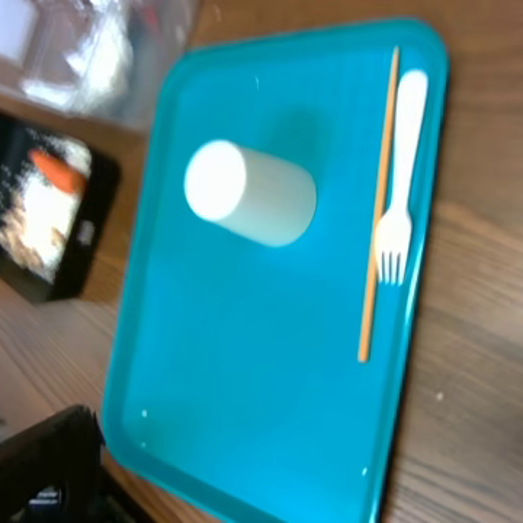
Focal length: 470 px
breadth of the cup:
61 millimeters.
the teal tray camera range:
400 millimeters.
